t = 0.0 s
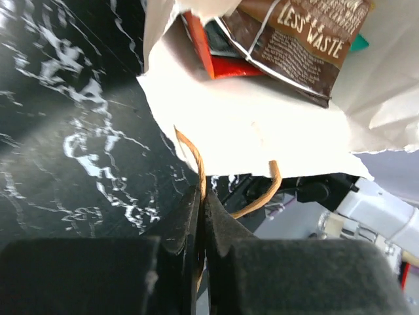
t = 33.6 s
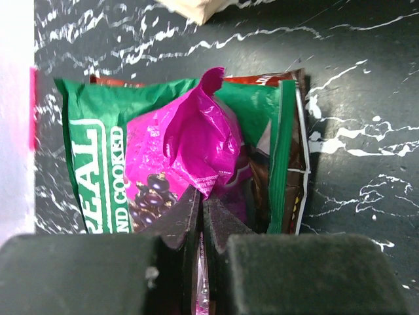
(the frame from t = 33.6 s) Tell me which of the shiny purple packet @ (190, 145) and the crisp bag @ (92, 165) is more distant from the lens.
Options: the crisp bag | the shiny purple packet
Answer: the crisp bag
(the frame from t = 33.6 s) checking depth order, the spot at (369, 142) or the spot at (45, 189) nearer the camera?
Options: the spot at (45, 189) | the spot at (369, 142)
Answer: the spot at (369, 142)
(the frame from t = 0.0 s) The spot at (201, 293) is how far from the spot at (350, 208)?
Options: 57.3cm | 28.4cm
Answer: 28.4cm
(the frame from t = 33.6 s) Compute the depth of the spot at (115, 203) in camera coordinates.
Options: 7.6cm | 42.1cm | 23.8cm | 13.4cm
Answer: 23.8cm
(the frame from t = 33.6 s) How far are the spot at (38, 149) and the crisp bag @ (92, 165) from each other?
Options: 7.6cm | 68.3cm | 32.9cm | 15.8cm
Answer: 32.9cm
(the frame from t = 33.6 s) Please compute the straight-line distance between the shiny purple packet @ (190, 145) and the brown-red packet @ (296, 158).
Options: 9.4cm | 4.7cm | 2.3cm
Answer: 9.4cm
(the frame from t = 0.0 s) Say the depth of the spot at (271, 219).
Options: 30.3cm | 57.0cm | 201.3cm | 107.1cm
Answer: 57.0cm
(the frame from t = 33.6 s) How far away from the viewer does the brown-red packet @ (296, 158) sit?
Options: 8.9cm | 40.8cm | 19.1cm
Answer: 19.1cm
